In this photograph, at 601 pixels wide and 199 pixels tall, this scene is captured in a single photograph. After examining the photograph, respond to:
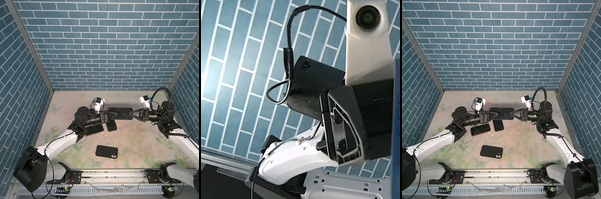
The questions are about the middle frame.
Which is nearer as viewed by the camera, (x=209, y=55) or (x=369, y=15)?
(x=369, y=15)

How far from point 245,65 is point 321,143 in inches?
20.76

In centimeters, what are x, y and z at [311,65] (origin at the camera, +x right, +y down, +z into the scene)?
(1.4, -3.6, 29.9)

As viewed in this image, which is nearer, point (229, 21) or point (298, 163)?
point (298, 163)

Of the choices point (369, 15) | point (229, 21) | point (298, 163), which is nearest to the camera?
point (369, 15)

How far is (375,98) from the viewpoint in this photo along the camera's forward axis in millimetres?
204

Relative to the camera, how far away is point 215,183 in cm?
103.4

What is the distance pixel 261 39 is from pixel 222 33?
0.337ft

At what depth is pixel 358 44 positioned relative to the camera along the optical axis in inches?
7.96

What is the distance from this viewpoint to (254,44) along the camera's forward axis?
814 millimetres

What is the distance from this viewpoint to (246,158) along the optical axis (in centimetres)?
95.0

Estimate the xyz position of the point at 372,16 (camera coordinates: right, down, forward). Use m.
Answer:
(0.056, -0.063, 0.197)

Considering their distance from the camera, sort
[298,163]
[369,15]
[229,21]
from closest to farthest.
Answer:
[369,15], [298,163], [229,21]

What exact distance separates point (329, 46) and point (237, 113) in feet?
1.132

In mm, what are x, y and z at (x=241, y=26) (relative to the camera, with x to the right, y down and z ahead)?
(-150, -193, 806)

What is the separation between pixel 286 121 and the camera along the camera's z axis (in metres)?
0.877

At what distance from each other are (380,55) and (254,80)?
673 millimetres

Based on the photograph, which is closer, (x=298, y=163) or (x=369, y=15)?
(x=369, y=15)

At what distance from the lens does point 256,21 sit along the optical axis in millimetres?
791

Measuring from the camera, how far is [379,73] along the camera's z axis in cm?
21.3

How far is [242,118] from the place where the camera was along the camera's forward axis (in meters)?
0.904

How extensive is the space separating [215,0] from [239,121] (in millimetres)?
336

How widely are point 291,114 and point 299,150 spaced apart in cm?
45.4
